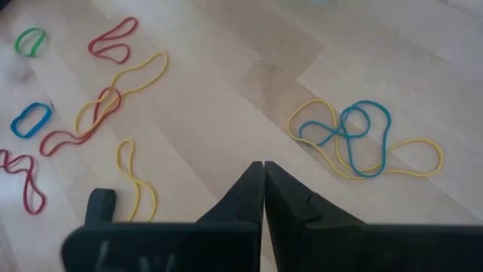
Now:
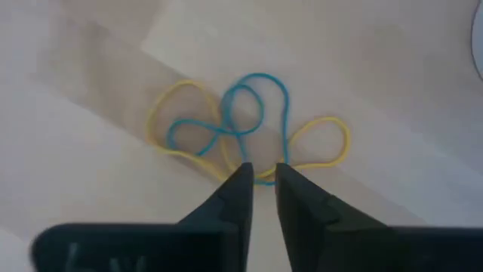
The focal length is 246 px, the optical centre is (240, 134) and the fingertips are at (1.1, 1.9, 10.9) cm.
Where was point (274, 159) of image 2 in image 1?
[373, 160]
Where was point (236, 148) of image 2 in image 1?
[345, 146]
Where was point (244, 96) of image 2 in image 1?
[356, 114]
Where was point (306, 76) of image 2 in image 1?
[406, 108]
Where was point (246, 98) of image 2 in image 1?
[357, 115]
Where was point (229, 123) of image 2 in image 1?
[342, 129]
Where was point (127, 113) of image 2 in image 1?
[279, 114]
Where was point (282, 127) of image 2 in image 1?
[383, 139]
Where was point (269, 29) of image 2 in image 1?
[382, 76]
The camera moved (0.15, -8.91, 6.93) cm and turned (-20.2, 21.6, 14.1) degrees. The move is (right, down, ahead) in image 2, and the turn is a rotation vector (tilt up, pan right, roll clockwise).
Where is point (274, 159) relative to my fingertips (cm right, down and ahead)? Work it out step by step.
In image 1: (373, 160)
Lens distortion: small
Corrected for the turn = (373, 160) rotated by (20.2, -21.6, -14.1) degrees = (264, 54)
Shift in y = 54 - 159 = -105 px
Pixels from centre = 54 - 134 = -80 px
Depth = (focal length * move down - pixels from centre * move ahead) / shift = (246 * (-8.91) - (-80) * 6.93) / (-105) = (-2191.86 - (-554.4)) / (-105) = -1637.46 / (-105) = 15.6 cm
Right of the camera = (x - centre x) * depth / focal length = (274 - 240) * 15.6 / 246 = 2.2 cm
Down from the camera = (y - centre y) * depth / focal length = (159 - 134) * 15.6 / 246 = 1.6 cm
Offset = (right, down, depth) - fingertips = (2.2, 1.6, 15.6) - (1.1, 1.9, 10.9) = (1.1, -0.3, 4.7) cm
Between the fingers? no
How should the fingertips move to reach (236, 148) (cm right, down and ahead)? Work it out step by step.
In image 1: (345, 146)
Lens distortion: small
Corrected for the turn = (345, 146) rotated by (20.2, -21.6, -14.1) degrees = (239, 45)
Shift in y = 45 - 148 = -103 px
Pixels from centre = 45 - 134 = -89 px
Depth = (focal length * move down - pixels from centre * move ahead) / shift = (246 * (-8.91) - (-89) * 6.93) / (-103) = (-2191.86 - (-616.77)) / (-103) = -1575.09 / (-103) = 15.3 cm
Right of the camera = (x - centre x) * depth / focal length = (236 - 240) * 15.3 / 246 = -0.2 cm
Down from the camera = (y - centre y) * depth / focal length = (148 - 134) * 15.3 / 246 = 0.9 cm
Offset = (right, down, depth) - fingertips = (-0.2, 0.9, 15.3) - (1.1, 1.9, 10.9) = (-1.3, -1.0, 4.4) cm
Between the fingers? no
